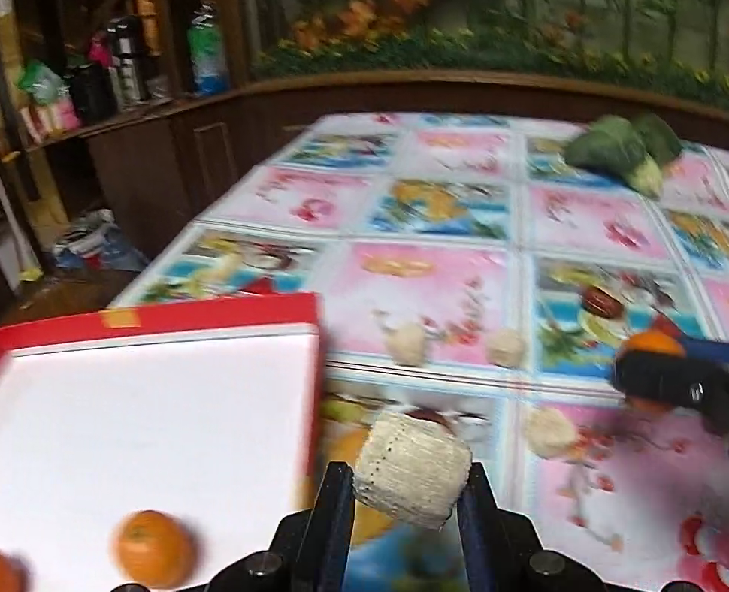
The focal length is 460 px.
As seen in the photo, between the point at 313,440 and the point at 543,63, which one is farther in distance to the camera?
the point at 543,63

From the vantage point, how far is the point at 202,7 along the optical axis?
1245 millimetres

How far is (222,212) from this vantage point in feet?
1.454

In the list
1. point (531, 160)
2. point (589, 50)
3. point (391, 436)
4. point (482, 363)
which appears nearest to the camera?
point (391, 436)

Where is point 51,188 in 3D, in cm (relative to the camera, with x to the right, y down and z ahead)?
(-141.8, -52.8, 171.7)

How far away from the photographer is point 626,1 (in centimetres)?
102.3

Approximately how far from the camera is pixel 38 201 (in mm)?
1765

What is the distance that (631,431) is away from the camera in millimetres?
205

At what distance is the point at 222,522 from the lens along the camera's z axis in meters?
0.176

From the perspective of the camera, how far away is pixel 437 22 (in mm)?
1218

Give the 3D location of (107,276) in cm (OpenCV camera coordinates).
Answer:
(-60.5, -6.1, 97.3)

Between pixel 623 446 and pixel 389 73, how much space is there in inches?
50.93

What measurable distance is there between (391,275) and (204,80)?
53.91 inches

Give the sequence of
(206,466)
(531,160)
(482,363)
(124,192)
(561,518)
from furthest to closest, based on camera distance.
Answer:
(124,192)
(531,160)
(482,363)
(206,466)
(561,518)

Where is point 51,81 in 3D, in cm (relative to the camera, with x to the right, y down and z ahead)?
(-126.3, -90.1, 140.5)

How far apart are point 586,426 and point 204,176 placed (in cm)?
152.4

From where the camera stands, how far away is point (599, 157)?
0.470m

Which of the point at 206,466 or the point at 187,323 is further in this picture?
the point at 187,323

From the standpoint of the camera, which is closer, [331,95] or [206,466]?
[206,466]

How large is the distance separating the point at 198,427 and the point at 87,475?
0.069 meters

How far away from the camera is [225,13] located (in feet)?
4.107

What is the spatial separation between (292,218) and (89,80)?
1.496 meters

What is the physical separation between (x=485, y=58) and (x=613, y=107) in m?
0.405
